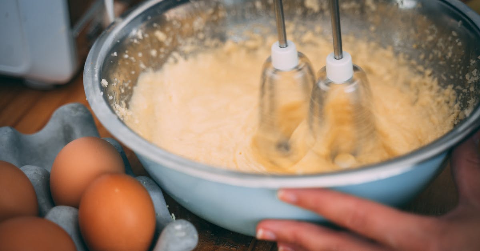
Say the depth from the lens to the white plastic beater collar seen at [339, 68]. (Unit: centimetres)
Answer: 42.0 centimeters.
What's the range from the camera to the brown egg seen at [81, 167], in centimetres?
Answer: 41.3 centimeters.
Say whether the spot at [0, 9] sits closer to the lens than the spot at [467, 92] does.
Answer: No.
